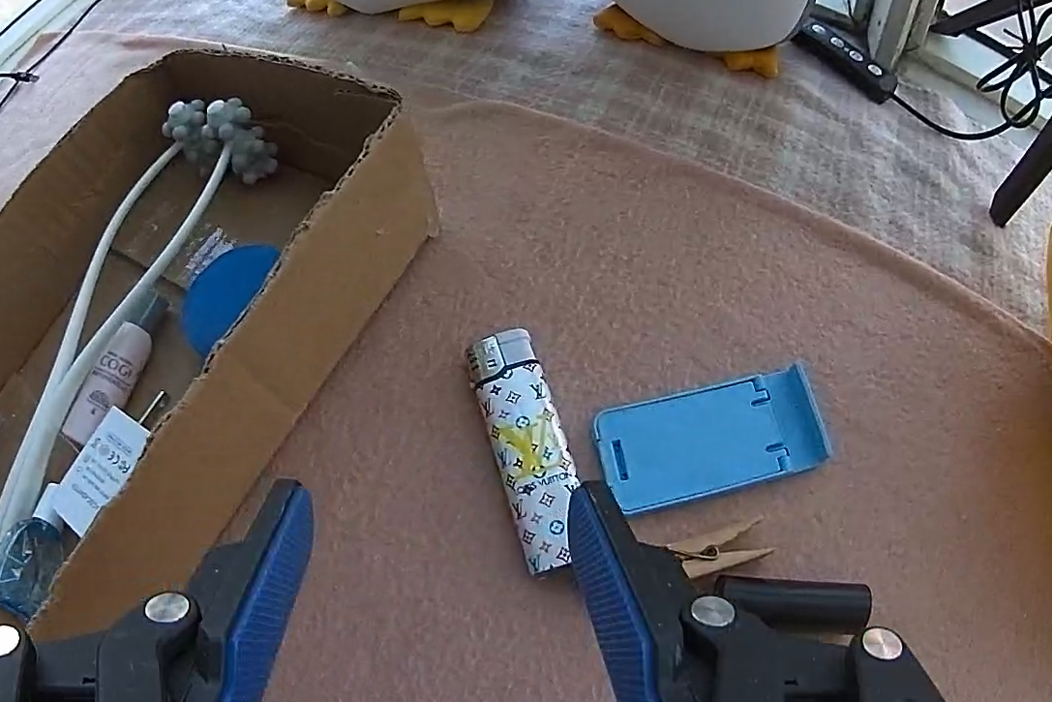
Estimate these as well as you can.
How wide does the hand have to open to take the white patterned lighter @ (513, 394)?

To grasp the white patterned lighter @ (513, 394), the gripper must open about 2.2 centimeters.

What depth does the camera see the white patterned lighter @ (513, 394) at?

From the viewpoint of this photo, the white patterned lighter @ (513, 394) is 19.1 centimeters away.

